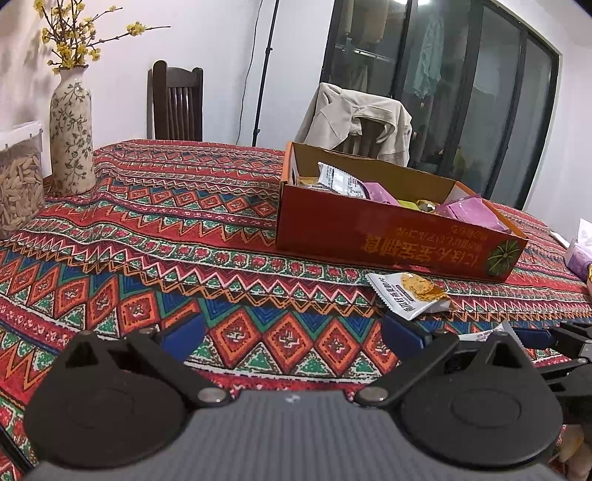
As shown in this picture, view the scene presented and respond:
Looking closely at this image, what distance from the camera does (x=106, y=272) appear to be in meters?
0.193

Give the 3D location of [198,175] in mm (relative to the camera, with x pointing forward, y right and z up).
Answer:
(432, -157, 118)

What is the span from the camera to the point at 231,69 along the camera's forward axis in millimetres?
1271

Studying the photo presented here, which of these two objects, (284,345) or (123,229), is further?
(123,229)

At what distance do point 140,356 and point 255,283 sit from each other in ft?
0.516

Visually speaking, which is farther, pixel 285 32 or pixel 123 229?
pixel 285 32

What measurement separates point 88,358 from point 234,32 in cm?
162.6

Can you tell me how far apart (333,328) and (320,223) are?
102mm

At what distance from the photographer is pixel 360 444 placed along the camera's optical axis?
1.70 inches

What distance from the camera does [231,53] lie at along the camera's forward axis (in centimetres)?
120.3

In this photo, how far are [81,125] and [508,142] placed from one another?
2903mm

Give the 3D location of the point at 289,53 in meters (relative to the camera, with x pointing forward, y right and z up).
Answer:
(1.480, -0.026, 1.257)

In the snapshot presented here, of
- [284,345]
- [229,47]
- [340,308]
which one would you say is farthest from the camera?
[229,47]

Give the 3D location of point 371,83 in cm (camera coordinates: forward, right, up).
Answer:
(181.8, 60.9, 127.1)

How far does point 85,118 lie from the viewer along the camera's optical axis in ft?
0.903

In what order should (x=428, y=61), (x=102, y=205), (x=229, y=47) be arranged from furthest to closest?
(x=428, y=61) → (x=229, y=47) → (x=102, y=205)

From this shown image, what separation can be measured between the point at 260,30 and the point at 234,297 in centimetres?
178.1

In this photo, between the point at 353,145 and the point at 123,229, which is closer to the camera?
the point at 123,229

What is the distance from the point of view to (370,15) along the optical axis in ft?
4.940

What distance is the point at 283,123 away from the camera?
1722mm

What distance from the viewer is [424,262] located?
284mm

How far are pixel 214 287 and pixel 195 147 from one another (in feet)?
1.612

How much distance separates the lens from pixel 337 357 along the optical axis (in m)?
0.177
